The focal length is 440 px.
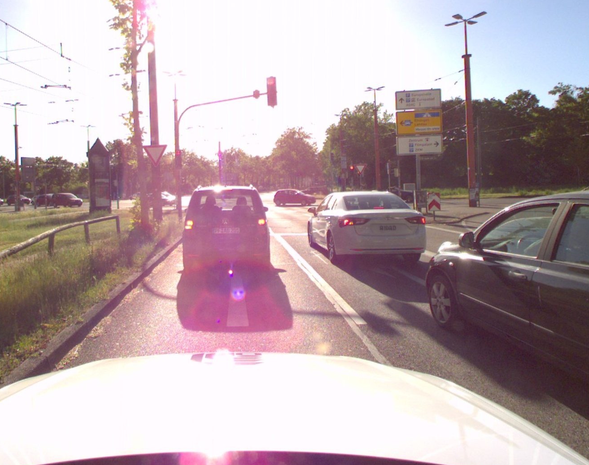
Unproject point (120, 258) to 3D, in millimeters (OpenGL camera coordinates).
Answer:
(-3506, -534, -8316)

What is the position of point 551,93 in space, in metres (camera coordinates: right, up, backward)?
(36.76, 20.40, -69.39)

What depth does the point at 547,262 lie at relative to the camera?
3.69 meters

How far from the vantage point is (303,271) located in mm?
8213

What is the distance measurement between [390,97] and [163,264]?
1792 centimetres

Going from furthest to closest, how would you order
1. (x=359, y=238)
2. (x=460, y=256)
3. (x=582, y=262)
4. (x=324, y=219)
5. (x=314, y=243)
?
(x=314, y=243)
(x=324, y=219)
(x=359, y=238)
(x=460, y=256)
(x=582, y=262)

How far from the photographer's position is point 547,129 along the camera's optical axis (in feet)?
252

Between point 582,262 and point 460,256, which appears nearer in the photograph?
point 582,262

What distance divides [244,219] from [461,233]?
14.2ft

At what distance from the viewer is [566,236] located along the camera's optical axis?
373 centimetres

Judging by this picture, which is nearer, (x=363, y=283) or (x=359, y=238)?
(x=363, y=283)

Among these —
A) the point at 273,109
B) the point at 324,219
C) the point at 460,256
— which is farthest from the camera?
the point at 273,109

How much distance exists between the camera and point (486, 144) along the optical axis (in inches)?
2528

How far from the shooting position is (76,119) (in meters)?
20.0

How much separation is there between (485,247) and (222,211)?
6440 mm

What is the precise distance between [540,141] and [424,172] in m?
16.2

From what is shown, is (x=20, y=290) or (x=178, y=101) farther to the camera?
(x=178, y=101)

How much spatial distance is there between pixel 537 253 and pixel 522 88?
261ft

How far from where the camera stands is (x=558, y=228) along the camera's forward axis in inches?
145

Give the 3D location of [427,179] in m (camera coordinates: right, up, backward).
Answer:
(20.23, 8.46, -73.12)

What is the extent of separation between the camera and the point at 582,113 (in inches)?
2790

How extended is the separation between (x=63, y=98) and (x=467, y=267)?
67.4ft

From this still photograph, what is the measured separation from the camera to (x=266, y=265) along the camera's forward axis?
326 inches
